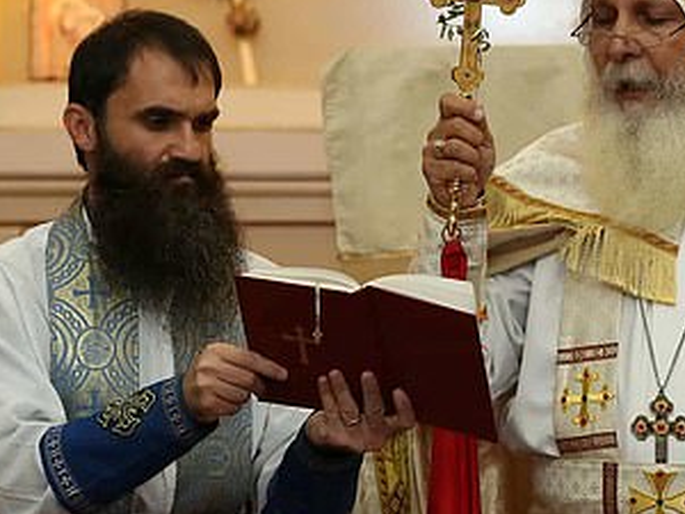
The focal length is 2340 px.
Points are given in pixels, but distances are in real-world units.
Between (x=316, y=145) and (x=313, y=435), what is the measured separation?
342 centimetres

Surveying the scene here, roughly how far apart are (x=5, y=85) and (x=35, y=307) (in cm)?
405

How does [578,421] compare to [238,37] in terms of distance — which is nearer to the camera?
[578,421]

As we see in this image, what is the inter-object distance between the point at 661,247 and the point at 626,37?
36 centimetres

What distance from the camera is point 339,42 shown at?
7.73 meters

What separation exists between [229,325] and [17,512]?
464 millimetres

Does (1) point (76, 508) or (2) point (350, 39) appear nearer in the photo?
(1) point (76, 508)

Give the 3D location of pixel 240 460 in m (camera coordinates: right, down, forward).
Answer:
(-0.15, 0.31, 3.58)

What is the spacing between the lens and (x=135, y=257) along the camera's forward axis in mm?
3572

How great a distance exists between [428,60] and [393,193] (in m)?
0.33

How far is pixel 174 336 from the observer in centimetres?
359

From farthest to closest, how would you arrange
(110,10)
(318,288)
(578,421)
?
(110,10) > (578,421) > (318,288)

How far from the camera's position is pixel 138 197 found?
3.58m

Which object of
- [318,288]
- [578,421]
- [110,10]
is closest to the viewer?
[318,288]

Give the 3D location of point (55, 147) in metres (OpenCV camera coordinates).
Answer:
(-0.83, -0.32, 6.84)

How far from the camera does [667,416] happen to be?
3.76 metres

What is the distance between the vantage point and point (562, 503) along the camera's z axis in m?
3.83

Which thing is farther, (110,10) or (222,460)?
(110,10)

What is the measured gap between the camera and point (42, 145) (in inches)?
270

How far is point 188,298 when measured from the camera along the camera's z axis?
361 centimetres

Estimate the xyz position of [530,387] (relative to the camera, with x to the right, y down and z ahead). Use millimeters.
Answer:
(314, 217, 3892)

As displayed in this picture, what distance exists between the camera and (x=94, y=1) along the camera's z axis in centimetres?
763

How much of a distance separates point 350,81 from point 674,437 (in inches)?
71.1
